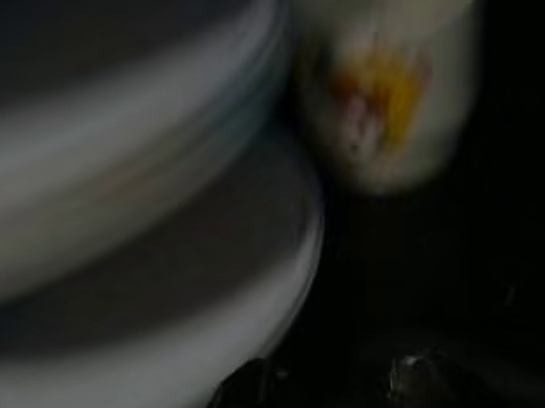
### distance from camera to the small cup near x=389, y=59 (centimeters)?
About 32.4 cm.

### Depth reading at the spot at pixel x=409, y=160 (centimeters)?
About 34.1 cm.

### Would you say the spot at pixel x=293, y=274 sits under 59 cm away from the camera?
Yes.

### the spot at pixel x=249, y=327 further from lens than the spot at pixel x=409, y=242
No.

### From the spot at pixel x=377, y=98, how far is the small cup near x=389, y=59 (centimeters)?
About 1.9 cm.

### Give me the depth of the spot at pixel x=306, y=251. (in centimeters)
About 29.3 cm.

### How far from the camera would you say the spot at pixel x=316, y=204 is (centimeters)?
About 31.3 cm.

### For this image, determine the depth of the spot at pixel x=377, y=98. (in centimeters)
About 33.5 cm.

